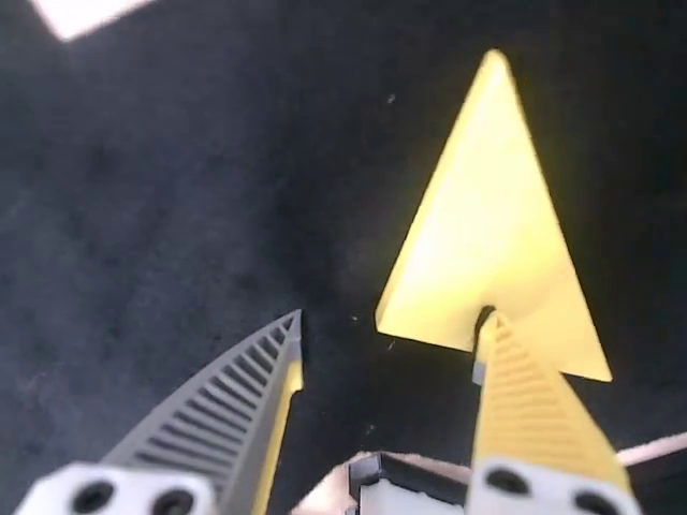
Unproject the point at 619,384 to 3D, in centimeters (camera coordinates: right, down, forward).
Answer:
(8.4, 3.9, 14.3)

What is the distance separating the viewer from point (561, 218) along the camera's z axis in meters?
0.12

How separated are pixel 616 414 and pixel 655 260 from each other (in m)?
0.06

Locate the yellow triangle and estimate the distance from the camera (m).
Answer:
(490, 248), 0.118 m

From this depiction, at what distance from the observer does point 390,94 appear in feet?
0.33

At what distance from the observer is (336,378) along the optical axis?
14.2 centimetres

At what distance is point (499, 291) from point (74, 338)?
115 mm

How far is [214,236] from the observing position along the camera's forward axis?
0.388ft

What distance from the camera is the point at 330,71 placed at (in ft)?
0.32

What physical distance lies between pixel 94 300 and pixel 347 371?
0.07 meters

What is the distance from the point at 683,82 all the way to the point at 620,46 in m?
0.02

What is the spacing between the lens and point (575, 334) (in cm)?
13.2

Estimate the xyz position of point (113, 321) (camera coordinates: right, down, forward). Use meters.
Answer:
(-0.059, 0.019, 0.133)

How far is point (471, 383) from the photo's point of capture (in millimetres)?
143

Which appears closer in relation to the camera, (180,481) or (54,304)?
(180,481)

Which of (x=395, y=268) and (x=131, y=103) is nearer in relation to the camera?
(x=131, y=103)

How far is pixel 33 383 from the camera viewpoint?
0.15 metres

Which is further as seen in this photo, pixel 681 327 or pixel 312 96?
pixel 681 327
